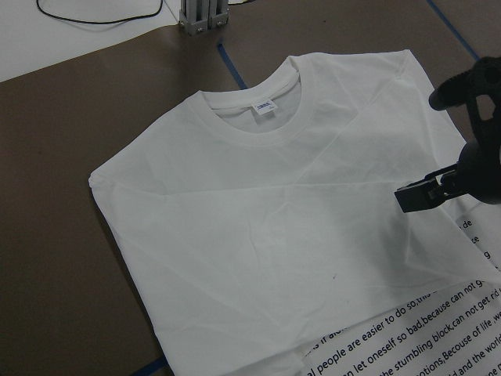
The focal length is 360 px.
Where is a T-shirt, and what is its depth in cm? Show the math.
Pixel: (264, 236)
Edge pixels: (243, 90), (349, 325)
Size in pixels = √((349 - 243)² + (325 - 90)²) = 258 px
Physical size ≈ 33.8 cm
Depth = focal length · physical size / size in pixels = 360 · 33.8 / 258 = 47.2 cm
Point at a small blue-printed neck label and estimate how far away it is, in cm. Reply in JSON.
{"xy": [267, 106], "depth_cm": 51.3}
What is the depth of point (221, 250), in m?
0.435
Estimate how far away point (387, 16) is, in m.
0.616
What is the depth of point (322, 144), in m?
0.508
